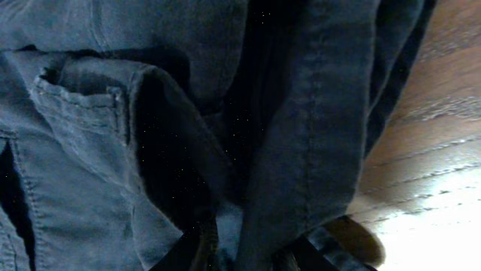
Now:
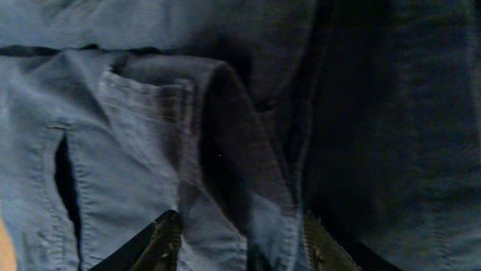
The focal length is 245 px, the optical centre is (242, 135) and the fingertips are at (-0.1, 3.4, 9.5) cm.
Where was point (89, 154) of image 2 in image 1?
[36, 164]
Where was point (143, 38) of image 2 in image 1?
[77, 38]
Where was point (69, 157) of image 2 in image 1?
[15, 169]
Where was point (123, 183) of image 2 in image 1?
[76, 193]
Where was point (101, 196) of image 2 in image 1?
[54, 208]
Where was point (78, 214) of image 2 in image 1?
[31, 230]
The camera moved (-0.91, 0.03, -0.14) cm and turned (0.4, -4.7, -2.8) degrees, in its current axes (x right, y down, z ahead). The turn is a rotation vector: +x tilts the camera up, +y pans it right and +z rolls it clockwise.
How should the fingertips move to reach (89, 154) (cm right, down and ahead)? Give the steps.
Match in image 1: (36, 164)
Lens distortion: small
Without the rotation = (36, 164) rotated by (-0.4, 4.7, 2.8) degrees = (67, 155)
Disparity in x = 67 − 89 = -22 px
Pixels from centre = 67 − 242 = -175 px
Depth = (focal length × move right − pixels from centre × move ahead) ÷ disparity = (245 × (-0.91) − (-175) × (-0.14)) ÷ (-22) = (-222.95 − 24.5) ÷ (-22) = -247.45 ÷ (-22) = 11.2 cm
Right of the camera = (x − centre x) × depth ÷ focal length = (89 − 242) × 11.2 ÷ 245 = -7.0 cm
Down from the camera = (y − centre y) × depth ÷ focal length = (154 − 135) × 11.2 ÷ 245 = 0.9 cm
From the fingertips = (right, down, depth) − fingertips = (-7.0, 0.9, 11.2) − (-0.1, 3.4, 9.5) = (-6.9, -2.5, 1.7) cm
Is that point where the fingertips would close? no
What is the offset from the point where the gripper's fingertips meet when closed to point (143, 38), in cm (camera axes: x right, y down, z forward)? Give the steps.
Match in image 1: (77, 38)
Lens distortion: small
Without the rotation = (77, 38) rotated by (-0.4, 4.7, 2.8) degrees = (110, 38)
Disparity in x = 110 − 143 = -33 px
Pixels from centre = 110 − 242 = -132 px
Depth = (focal length × move right − pixels from centre × move ahead) ÷ disparity = (245 × (-0.91) − (-132) × (-0.14)) ÷ (-33) = (-222.95 − 18.48) ÷ (-33) = -241.43 ÷ (-33) = 7.3 cm
Right of the camera = (x − centre x) × depth ÷ focal length = (143 − 242) × 7.3 ÷ 245 = -2.9 cm
Down from the camera = (y − centre y) × depth ÷ focal length = (38 − 135) × 7.3 ÷ 245 = -2.9 cm
From the fingertips = (right, down, depth) − fingertips = (-2.9, -2.9, 7.3) − (-0.1, 3.4, 9.5) = (-2.8, -6.3, -2.2) cm
Is that point where the fingertips would close? no
